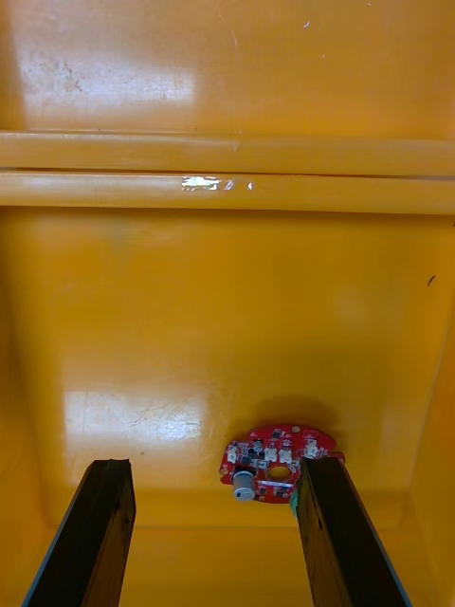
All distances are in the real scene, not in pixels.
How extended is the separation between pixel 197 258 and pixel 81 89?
11.8 cm

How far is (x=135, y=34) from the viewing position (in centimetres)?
20.1

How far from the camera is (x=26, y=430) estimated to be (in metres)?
0.276

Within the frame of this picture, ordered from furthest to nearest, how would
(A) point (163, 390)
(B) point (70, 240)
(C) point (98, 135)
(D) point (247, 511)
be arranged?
(D) point (247, 511)
(A) point (163, 390)
(B) point (70, 240)
(C) point (98, 135)

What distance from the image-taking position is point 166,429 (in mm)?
282

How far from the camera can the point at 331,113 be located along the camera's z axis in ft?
0.698

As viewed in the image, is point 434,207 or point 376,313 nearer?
point 434,207

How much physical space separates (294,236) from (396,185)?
3.11 inches

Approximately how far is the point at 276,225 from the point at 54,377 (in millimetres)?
189

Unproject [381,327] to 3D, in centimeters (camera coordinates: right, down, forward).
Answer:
(11.2, 2.3, 25.5)

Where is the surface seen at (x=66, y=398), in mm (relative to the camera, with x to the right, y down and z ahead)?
(-112, 77, 275)

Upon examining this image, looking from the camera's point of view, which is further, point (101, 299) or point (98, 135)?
point (101, 299)

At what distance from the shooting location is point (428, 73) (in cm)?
20.6

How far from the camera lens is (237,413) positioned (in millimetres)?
278

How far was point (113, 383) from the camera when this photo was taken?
0.886 ft

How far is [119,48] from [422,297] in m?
0.240

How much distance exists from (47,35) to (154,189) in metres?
0.121

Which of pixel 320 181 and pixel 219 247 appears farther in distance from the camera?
pixel 219 247

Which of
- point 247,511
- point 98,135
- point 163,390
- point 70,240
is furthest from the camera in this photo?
point 247,511

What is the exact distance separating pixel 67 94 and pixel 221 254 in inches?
5.05

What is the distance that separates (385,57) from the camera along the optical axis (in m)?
0.204

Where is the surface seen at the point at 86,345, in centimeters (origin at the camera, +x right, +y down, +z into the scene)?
(-9.2, 3.6, 26.0)

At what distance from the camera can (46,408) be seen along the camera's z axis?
0.910 feet
